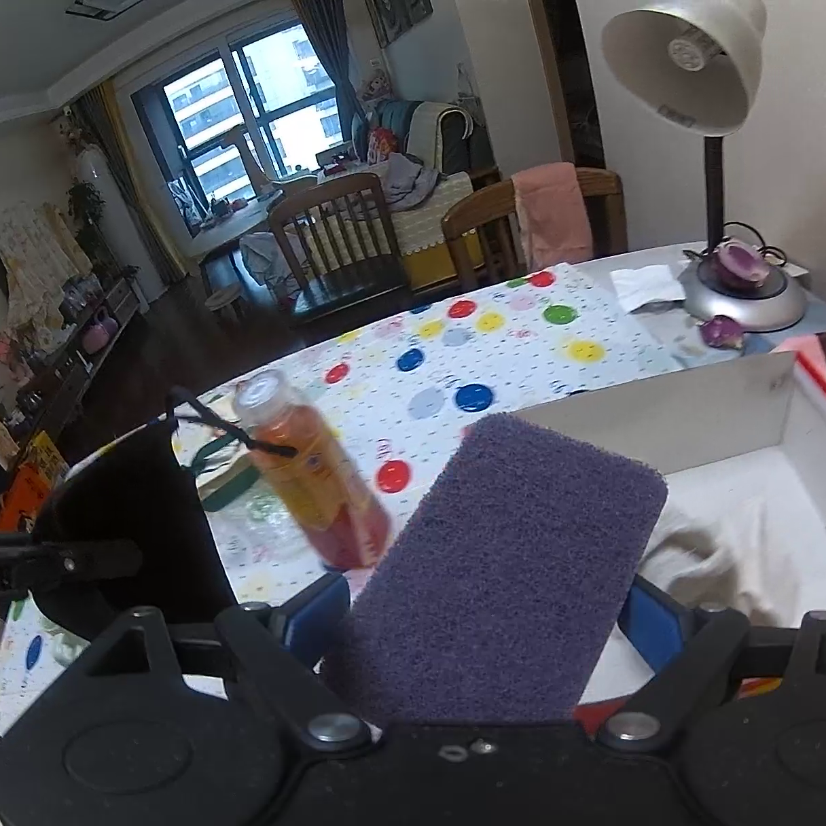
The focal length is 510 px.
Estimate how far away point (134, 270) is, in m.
3.379
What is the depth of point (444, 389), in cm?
55.4
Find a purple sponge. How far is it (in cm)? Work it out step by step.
Position in the image: (503, 571)
Edges: (396, 539), (607, 639)
Size in the image = sqrt((607 - 396)^2 + (639 - 539)^2) = 233 px
True size: about 6.4 cm
Depth = focal length * true size / size in the image = 510 * 6.4 / 233 = 14.0 cm
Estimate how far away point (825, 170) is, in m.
0.462
